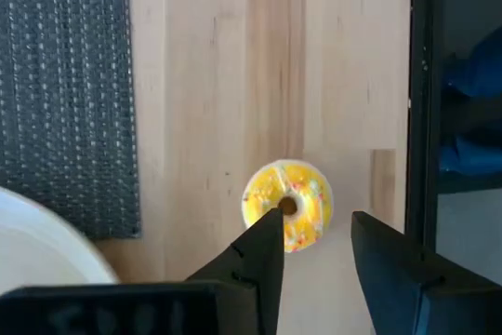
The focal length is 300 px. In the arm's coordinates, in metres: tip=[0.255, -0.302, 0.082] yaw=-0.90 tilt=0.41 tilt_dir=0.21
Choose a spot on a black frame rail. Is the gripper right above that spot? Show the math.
Black frame rail: at (421, 140)
Spot straight below the gripper: (300, 210)
Offset right in the image ≈ 0.081 m
Offset up in the image ≈ 0.038 m
Image right, in the arm's axes = (cos(yaw), sin(yaw)) = (cos(-0.90), sin(-0.90)) = (0.622, -0.783)
Image up, in the arm's axes = (-sin(yaw), cos(yaw)) = (0.783, 0.622)
Move = offset right × image right + offset up × image up = 0.081 × (0.622, -0.783) + 0.038 × (0.783, 0.622) = (0.080, -0.040) m
Target = tip + move = (0.255, -0.302) + (0.080, -0.040) = (0.335, -0.342) m
Length of the move = √(0.080² + (-0.040)²) = 0.089 m
Lined up (within 0.02 m)? 0.089 ≥ 0.02, so no
